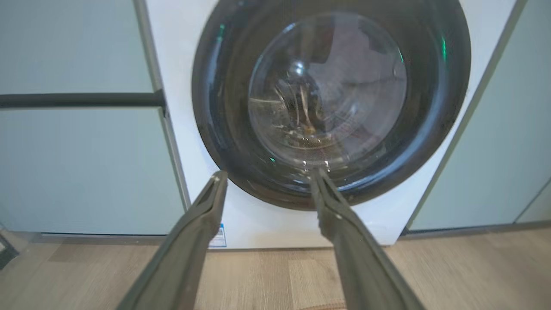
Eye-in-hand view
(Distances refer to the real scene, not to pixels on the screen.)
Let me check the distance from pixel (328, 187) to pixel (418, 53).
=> 38.7 centimetres
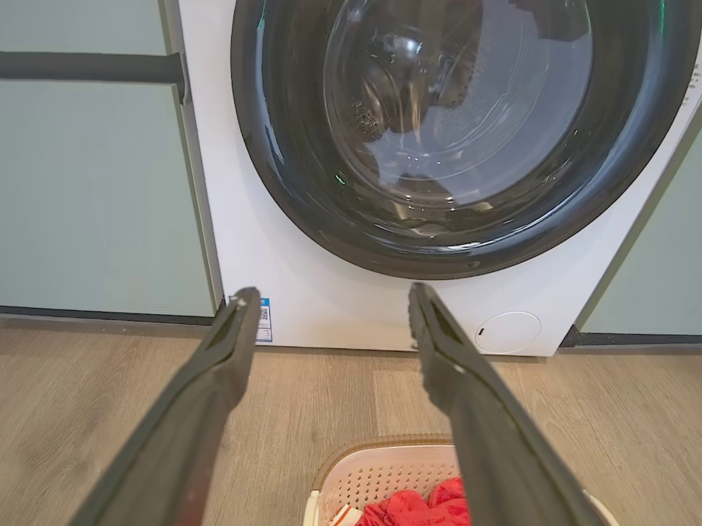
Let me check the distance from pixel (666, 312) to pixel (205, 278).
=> 81.6 centimetres
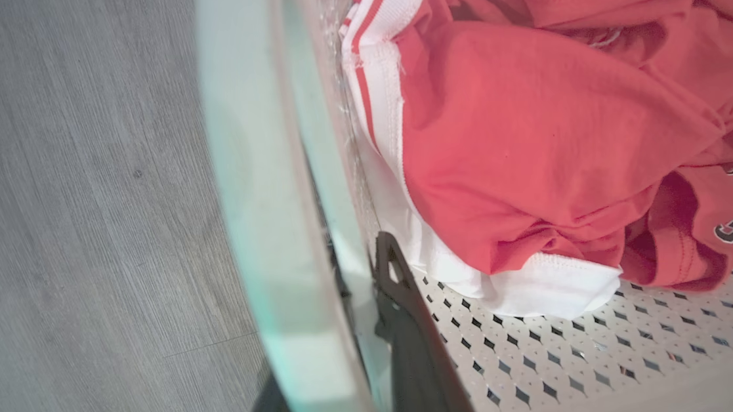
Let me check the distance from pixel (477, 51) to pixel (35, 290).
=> 55.3 centimetres
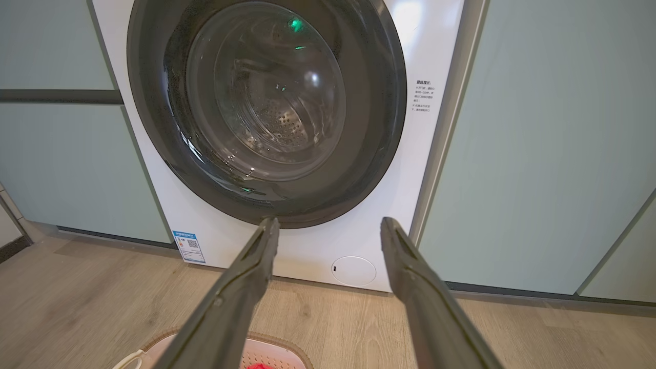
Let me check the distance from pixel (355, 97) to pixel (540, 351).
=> 70.9 centimetres
